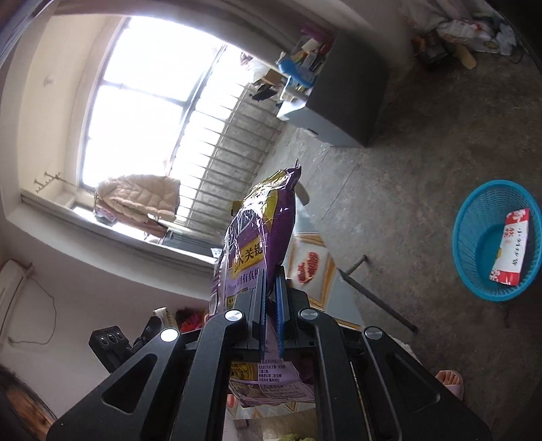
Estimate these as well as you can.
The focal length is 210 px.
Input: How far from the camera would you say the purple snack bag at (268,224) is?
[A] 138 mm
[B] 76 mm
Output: [A] 138 mm
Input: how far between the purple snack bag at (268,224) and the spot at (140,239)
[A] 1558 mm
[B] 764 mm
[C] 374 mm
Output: [A] 1558 mm
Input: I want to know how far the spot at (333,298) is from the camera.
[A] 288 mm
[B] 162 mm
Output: [A] 288 mm
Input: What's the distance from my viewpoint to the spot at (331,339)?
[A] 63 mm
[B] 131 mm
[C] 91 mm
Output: [A] 63 mm
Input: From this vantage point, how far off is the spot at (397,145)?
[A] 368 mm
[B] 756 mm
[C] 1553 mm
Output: [B] 756 mm
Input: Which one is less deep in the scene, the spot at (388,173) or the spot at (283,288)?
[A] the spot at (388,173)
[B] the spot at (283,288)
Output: [B] the spot at (283,288)
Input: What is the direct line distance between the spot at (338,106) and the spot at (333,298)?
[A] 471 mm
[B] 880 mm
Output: [B] 880 mm
